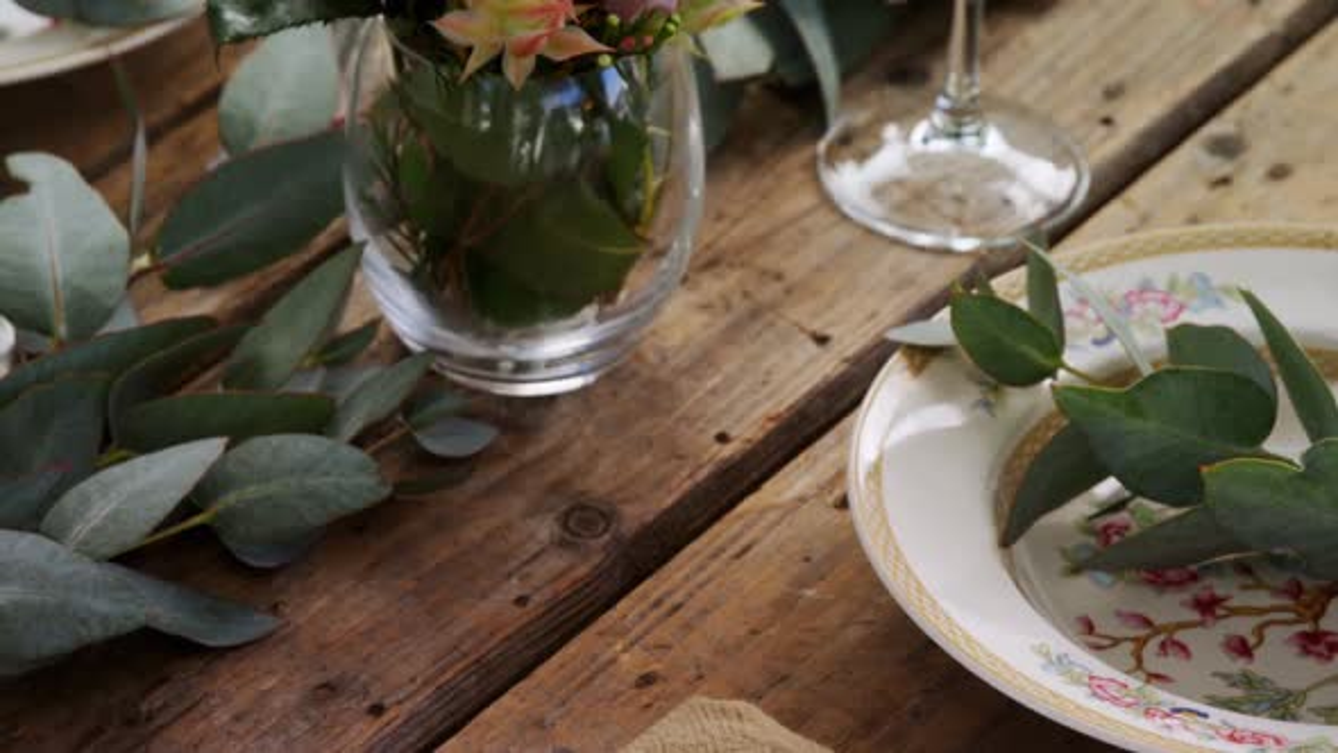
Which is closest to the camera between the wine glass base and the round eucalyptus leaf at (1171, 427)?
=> The round eucalyptus leaf.
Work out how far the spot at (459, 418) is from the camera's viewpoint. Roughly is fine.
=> Around 33 inches.
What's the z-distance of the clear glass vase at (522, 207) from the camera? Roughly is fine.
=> Around 31 inches.
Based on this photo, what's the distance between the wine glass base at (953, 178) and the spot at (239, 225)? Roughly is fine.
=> Around 9 inches.
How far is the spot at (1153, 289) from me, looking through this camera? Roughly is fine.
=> Around 32 inches.
